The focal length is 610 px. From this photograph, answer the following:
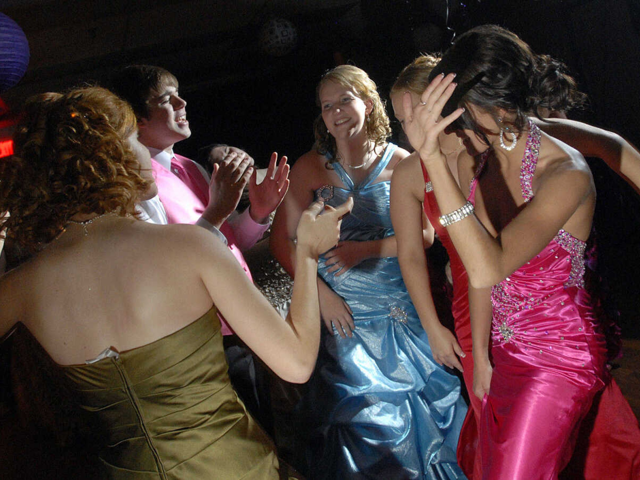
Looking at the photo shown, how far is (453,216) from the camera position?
1.32m

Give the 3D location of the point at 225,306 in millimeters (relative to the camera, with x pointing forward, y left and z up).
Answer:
(1225, 189, -134)

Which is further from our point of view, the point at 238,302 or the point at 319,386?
the point at 319,386

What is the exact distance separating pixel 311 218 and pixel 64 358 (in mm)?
591

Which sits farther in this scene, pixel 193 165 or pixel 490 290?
pixel 193 165

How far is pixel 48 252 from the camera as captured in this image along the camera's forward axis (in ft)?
4.00

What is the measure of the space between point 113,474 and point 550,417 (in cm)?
99

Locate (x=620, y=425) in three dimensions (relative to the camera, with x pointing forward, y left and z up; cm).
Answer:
(163, -79, -49)

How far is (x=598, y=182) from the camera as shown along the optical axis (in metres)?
4.28

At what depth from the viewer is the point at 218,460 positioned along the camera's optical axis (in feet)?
4.14

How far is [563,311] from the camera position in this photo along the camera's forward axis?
1.57 meters

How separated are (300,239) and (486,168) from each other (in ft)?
2.05

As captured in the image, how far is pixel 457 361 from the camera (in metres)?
2.06

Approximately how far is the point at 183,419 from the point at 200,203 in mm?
1027

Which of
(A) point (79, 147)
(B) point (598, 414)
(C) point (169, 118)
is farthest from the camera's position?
(C) point (169, 118)

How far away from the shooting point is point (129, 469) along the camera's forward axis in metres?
1.26

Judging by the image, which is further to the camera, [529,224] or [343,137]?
[343,137]

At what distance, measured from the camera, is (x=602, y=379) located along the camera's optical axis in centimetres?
157

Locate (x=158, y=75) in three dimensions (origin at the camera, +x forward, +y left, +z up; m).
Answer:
(2.01, 0.53, 0.54)

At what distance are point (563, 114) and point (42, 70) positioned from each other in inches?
230

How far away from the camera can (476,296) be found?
1706 millimetres

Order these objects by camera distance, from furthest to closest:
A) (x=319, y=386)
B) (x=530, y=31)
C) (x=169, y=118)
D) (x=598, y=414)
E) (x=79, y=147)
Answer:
(x=530, y=31)
(x=319, y=386)
(x=169, y=118)
(x=598, y=414)
(x=79, y=147)

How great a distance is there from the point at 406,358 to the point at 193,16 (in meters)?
5.08
